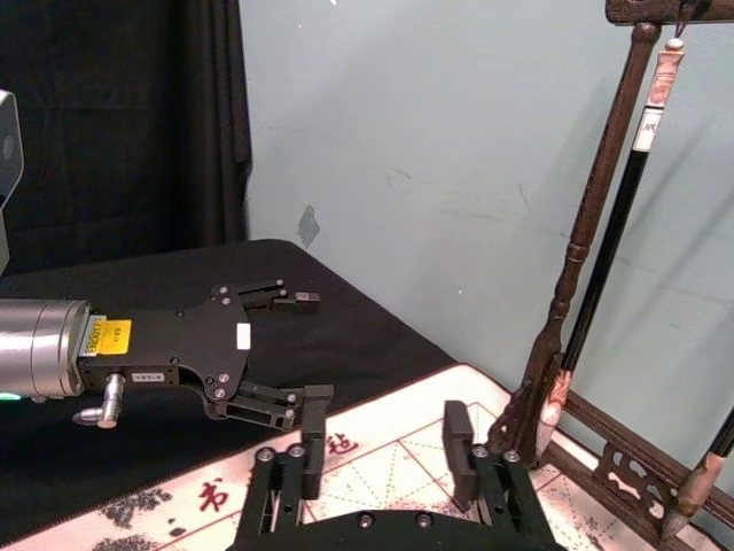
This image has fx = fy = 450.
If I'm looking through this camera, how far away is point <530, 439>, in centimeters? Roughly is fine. Along the camera's viewing axis, point <530, 439> is 32 centimeters out.
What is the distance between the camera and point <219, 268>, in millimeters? Point <219, 268> appears at a camera distance of 654 millimeters.
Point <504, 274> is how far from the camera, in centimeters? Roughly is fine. Point <504, 274> lies at roughly 44 centimeters from the camera.
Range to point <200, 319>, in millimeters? Looking through the camera, point <200, 319> is about 281 millimeters away.
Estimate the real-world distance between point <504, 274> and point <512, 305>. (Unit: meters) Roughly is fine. In the real scene, point <504, 274> and point <512, 305> are separated by 0.03 meters, point to point.
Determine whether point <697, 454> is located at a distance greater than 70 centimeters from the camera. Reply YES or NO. NO
